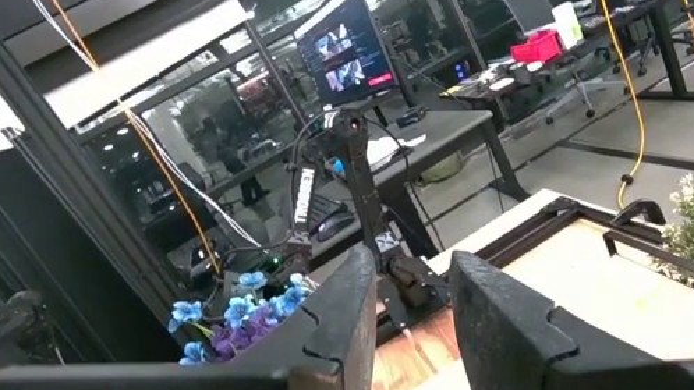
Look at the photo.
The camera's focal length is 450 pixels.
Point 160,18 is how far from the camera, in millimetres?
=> Its depth is about 3467 millimetres.
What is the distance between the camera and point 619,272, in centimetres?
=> Close to 48.6 centimetres.
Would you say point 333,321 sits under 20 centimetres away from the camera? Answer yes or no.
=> Yes.
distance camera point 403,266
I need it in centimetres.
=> The depth is 84.3 centimetres.
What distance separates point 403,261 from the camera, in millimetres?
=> I'd say 847 millimetres.
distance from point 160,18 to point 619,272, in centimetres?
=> About 371.9 centimetres apart.
